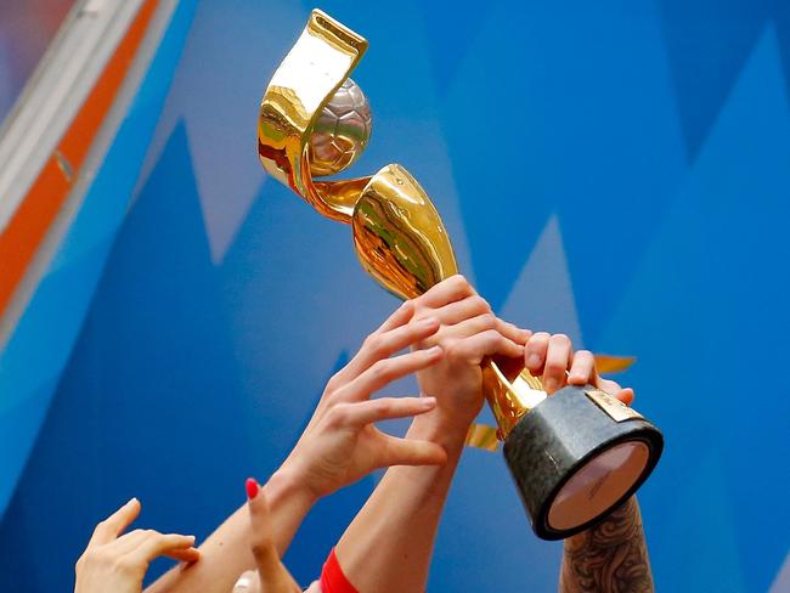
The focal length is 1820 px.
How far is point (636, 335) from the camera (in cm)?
214.6
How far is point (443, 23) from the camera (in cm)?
231.4
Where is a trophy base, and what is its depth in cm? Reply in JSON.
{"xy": [579, 459], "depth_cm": 135.8}
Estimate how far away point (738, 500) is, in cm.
207.5
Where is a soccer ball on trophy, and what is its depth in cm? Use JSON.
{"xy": [340, 130], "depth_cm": 161.4}
